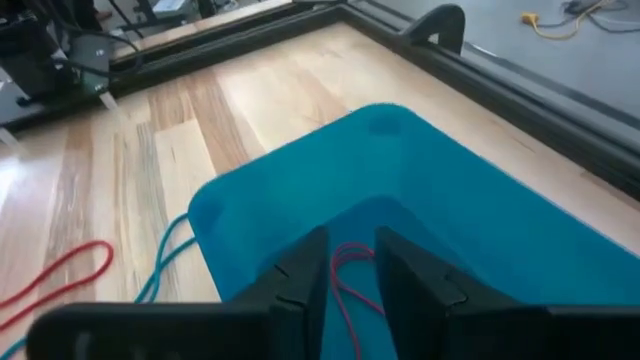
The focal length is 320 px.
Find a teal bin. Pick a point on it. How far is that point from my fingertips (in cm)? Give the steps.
Where the fingertips would meet: at (352, 237), depth ≈ 10.9 cm
Teal bin: at (376, 171), depth ≈ 20.8 cm
Ahead = object depth - fingertip depth = 20.8 - 10.9 = 9.9 cm
Right of the fingertips ≈ 2.5 cm
Down from the fingertips ≈ -2.6 cm
Straight-line distance = sqrt(ahead^2 + right^2 + down^2) = sqrt(9.9^2 + 2.5^2 + (-2.6)^2) = 10.5 cm
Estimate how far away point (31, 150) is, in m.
0.330
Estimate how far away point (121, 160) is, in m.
0.297
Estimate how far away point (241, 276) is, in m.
0.179
